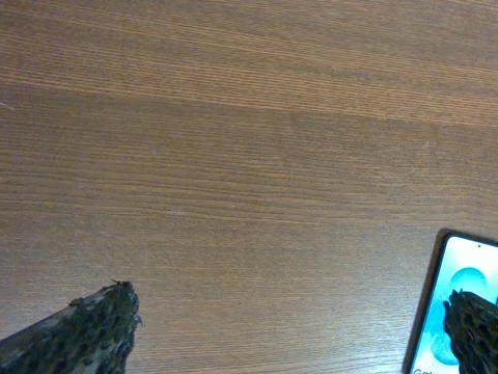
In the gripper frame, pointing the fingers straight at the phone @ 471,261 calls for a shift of 17.8 cm right and 14.7 cm down.
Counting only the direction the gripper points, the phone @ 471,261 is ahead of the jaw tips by 20.5 cm.
